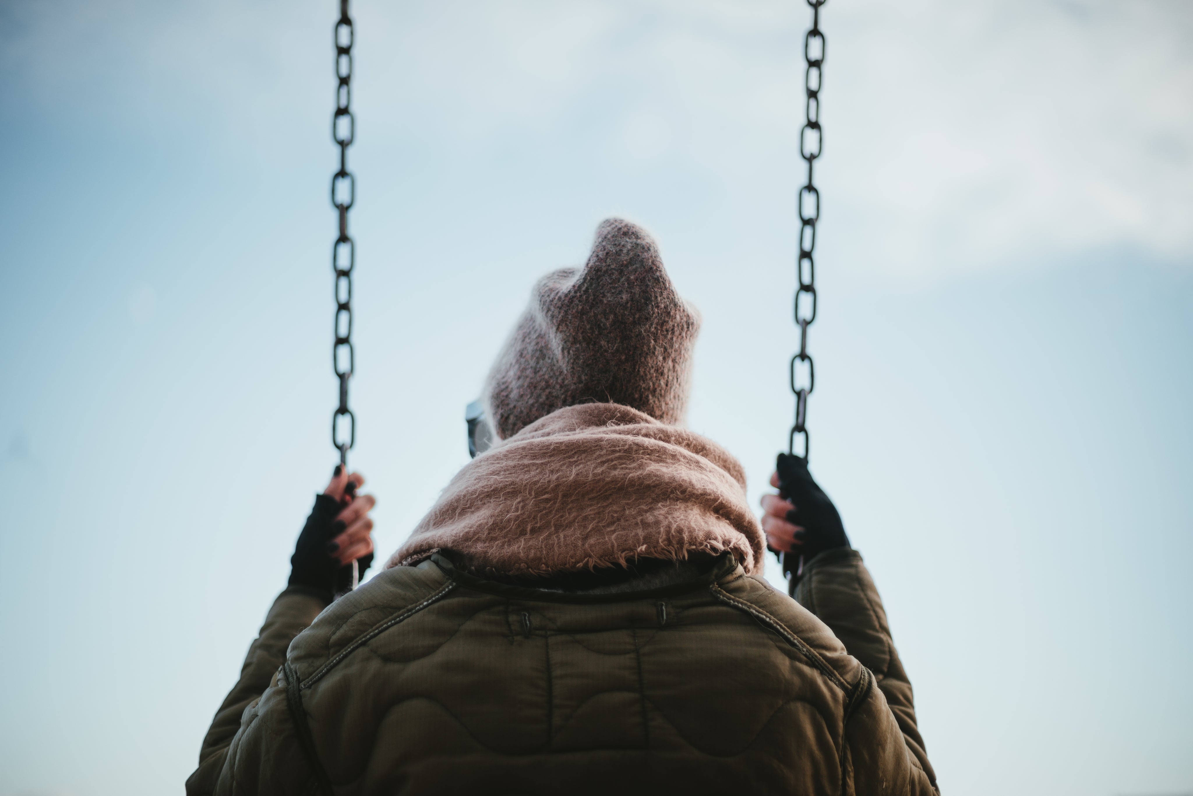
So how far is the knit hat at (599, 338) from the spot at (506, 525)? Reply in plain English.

The real-world distance between the knit hat at (599, 338) and the spot at (506, 525) is approximately 24.7 centimetres.

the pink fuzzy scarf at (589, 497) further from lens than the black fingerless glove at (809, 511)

nope

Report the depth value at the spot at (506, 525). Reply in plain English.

From the viewpoint of this photo, the spot at (506, 525) is 101.3 centimetres away.

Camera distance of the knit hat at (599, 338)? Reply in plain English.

The knit hat at (599, 338) has a depth from the camera of 117.9 centimetres.

